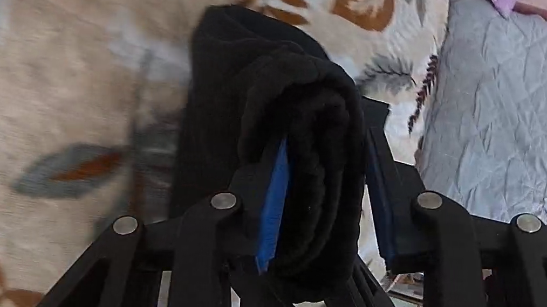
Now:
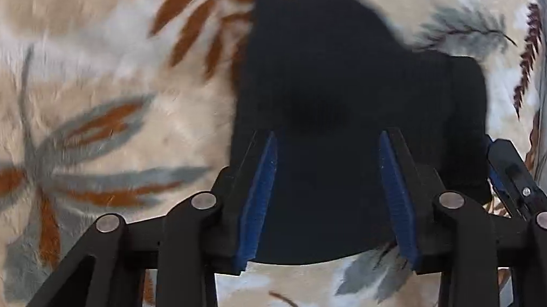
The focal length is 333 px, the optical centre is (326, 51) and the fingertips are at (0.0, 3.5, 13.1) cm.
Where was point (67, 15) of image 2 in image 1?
[180, 30]
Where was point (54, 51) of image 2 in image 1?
[169, 57]
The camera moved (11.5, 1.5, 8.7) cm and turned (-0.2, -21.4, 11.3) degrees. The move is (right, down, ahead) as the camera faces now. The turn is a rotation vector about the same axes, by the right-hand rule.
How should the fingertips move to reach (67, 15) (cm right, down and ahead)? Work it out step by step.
Same point in image 1: (180, 30)
Lens distortion: too large to triangulate
Depth ≈ 13.1 cm
Right of the camera ≈ -13.2 cm
Down from the camera ≈ -1.9 cm
Offset = (right, down, depth) - fingertips = (-13.2, -1.9, 13.1) - (0.0, 3.5, 13.1) = (-13.2, -5.4, 0.0) cm
Would closing now pinch that exact spot? no
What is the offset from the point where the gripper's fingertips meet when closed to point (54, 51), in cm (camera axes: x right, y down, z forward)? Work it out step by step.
Same point in image 1: (169, 57)
Lens distortion: too large to triangulate
Depth ≈ 12.5 cm
Right of the camera ≈ -13.6 cm
Down from the camera ≈ 0.0 cm
Offset = (right, down, depth) - fingertips = (-13.6, 0.0, 12.5) - (0.0, 3.5, 13.1) = (-13.6, -3.5, -0.6) cm
Would closing now pinch that exact spot? no
